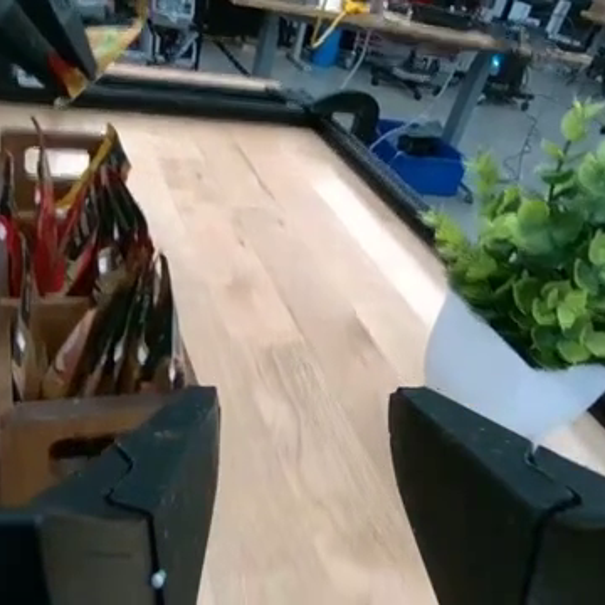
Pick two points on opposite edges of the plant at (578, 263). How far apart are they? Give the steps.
Physical size ≈ 10.7 cm
Edges: (576, 364), (582, 102)
Size in the image = √((582 - 576)² + (364 - 102)²) = 262 px
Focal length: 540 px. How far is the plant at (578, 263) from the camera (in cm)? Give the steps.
Depth = focal length · physical size / size in the image = 540 · 10.7 / 262 = 22.1 cm
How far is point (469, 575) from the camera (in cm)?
7.4
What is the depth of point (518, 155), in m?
3.401
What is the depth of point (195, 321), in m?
0.326
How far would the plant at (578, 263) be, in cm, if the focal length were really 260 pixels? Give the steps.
Depth = focal length · physical size / size in the image = 260 · 10.7 / 262 = 10.6 cm
